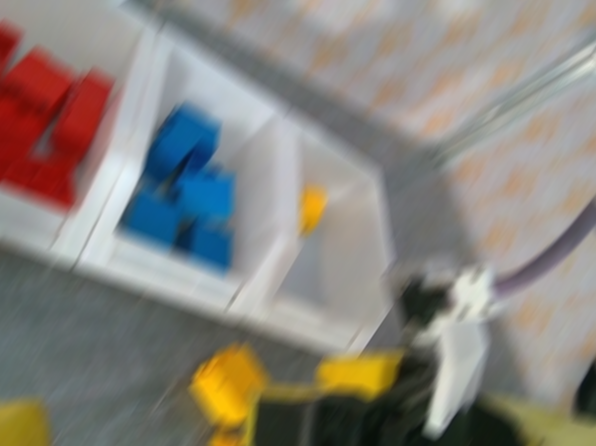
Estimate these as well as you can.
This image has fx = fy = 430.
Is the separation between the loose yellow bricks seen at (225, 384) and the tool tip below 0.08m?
nope
